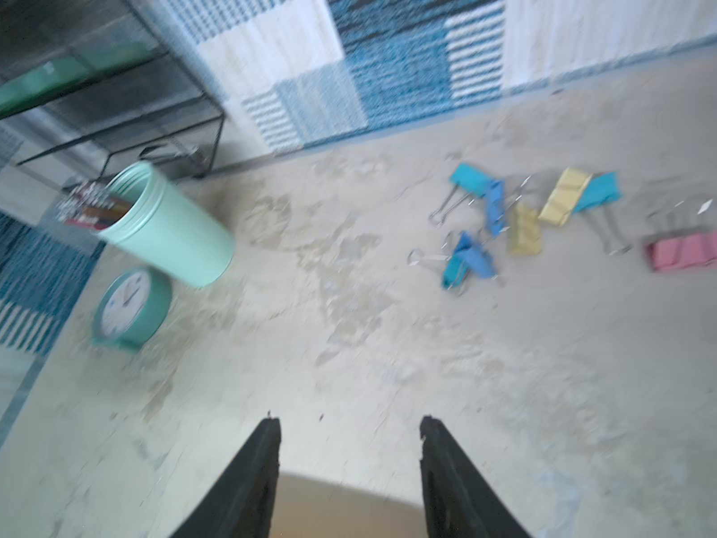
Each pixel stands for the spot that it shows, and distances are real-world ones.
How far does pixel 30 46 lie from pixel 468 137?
686 mm

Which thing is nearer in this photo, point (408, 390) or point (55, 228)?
point (408, 390)

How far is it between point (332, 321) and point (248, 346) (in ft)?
0.405

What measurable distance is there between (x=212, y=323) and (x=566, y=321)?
0.442m

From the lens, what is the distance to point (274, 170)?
55.8 centimetres

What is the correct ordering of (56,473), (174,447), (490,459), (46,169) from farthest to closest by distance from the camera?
(46,169) → (56,473) → (174,447) → (490,459)

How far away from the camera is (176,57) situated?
0.455m

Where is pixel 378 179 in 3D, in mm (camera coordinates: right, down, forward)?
(30, -126, 455)

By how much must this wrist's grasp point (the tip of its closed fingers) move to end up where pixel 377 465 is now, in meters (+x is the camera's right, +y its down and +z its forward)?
(0.021, 0.126, 0.197)

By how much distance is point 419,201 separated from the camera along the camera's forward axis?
412 millimetres

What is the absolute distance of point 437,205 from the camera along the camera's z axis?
399 mm

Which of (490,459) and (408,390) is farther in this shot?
(408,390)

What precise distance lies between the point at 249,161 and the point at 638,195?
2.009 feet

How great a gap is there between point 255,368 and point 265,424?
323 millimetres

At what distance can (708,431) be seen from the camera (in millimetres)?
231

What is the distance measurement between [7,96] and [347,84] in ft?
1.411

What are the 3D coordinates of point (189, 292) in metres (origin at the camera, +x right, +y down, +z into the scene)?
(-0.279, 0.035, 0.492)

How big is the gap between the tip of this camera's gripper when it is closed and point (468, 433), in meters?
0.229

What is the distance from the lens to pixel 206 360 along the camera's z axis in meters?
0.419

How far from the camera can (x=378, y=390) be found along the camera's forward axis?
32.3 centimetres

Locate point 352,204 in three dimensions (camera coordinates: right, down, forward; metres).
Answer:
(-0.009, -0.090, 0.451)

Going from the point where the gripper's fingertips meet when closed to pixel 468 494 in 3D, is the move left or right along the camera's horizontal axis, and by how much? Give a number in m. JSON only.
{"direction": "right", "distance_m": 0.026}

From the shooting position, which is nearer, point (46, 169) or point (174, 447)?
point (174, 447)

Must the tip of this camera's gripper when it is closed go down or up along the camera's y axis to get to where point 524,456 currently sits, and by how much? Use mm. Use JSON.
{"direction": "down", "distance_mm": 97}

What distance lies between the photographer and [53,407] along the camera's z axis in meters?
0.485

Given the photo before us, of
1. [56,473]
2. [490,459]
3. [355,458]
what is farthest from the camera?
[56,473]

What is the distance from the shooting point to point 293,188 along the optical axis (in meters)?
0.515
